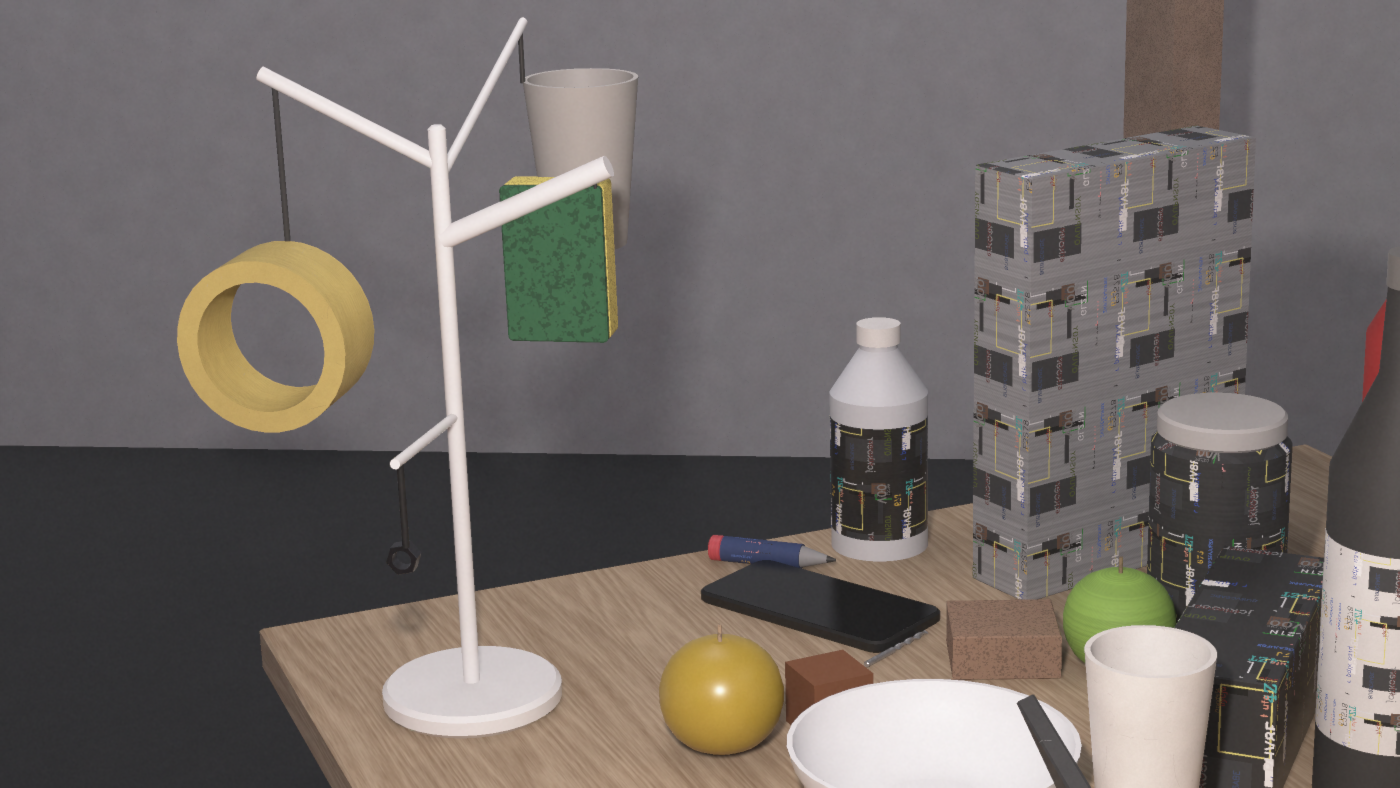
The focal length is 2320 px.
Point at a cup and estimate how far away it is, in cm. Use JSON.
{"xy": [585, 127], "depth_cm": 145.1}
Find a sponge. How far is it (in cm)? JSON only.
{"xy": [561, 267], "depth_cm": 130.9}
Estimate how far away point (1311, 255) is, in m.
3.988
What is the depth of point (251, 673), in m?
3.372
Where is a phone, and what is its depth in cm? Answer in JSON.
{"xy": [821, 605], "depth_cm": 151.0}
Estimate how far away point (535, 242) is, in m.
1.308
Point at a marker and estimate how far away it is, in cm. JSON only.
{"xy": [764, 551], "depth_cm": 159.2}
